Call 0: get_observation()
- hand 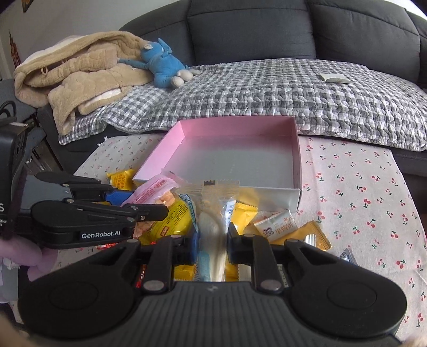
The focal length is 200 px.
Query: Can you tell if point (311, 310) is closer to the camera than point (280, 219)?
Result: Yes
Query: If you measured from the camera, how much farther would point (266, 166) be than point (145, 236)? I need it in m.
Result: 0.081
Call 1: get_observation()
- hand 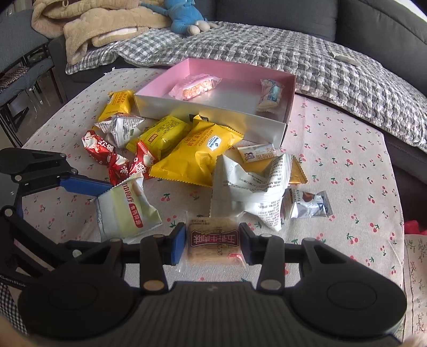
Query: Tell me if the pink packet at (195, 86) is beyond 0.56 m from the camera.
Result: No
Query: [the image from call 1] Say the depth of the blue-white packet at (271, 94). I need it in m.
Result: 0.315
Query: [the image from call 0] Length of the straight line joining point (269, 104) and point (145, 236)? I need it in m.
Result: 0.354
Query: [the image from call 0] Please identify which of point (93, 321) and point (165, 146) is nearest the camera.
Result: point (93, 321)
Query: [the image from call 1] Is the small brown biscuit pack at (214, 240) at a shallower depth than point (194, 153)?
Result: Yes
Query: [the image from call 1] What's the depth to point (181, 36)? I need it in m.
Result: 0.622
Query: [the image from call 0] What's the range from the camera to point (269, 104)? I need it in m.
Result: 0.395
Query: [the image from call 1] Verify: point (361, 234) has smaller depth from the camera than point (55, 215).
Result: Yes
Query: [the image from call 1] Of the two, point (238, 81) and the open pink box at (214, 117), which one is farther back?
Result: point (238, 81)
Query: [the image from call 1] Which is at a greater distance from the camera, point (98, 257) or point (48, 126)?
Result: point (48, 126)
